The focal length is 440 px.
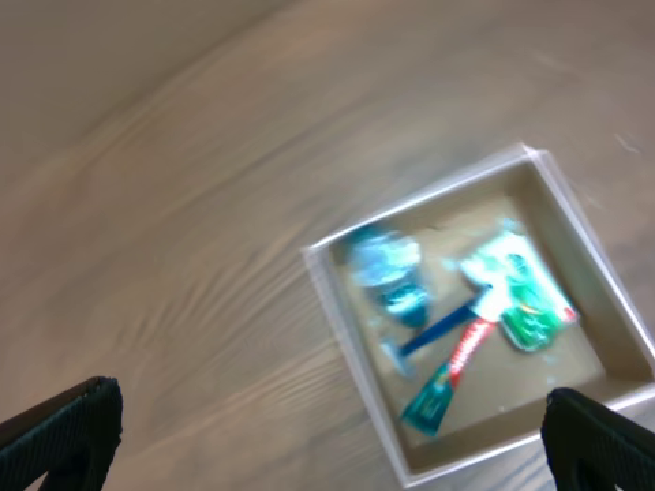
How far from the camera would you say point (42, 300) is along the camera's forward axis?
50.6 centimetres

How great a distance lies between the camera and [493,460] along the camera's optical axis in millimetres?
378

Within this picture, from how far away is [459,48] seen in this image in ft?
1.496

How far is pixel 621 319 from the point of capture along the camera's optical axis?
11.72 inches

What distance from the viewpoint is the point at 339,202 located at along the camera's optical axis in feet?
1.483

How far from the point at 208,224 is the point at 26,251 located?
0.234 m

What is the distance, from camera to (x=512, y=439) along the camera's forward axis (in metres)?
0.288

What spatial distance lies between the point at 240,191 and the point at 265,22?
0.205 metres

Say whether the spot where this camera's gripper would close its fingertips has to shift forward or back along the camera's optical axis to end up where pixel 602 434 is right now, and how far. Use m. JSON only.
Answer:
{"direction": "back", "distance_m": 0.021}

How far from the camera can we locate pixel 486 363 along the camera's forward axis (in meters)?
0.394

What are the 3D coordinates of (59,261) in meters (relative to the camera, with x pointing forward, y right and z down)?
(0.511, -0.310, 0.018)

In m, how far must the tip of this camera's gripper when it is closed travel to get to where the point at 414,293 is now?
0.301

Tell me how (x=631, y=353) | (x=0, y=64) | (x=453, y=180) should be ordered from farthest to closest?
(x=0, y=64)
(x=453, y=180)
(x=631, y=353)

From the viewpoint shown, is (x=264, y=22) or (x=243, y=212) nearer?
(x=243, y=212)

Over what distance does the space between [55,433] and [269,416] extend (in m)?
0.377

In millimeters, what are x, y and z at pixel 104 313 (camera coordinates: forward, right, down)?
(485, -244, 74)

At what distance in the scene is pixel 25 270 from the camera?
1.702ft

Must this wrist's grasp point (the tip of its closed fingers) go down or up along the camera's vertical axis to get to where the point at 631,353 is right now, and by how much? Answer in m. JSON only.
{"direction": "down", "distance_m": 0.043}

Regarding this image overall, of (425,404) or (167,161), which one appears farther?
(167,161)

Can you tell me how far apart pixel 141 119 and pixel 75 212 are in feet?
0.438

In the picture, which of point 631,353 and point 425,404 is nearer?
point 631,353

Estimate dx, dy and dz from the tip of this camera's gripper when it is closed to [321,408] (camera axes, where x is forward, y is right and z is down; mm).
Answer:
(322, -5, 120)

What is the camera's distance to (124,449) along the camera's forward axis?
0.450 meters

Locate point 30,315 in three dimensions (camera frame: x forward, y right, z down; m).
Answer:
(0.505, -0.339, 0.081)

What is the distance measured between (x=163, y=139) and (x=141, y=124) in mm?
38

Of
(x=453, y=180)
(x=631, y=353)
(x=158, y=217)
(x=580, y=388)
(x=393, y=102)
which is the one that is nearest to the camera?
(x=631, y=353)

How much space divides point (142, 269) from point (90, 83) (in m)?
0.242
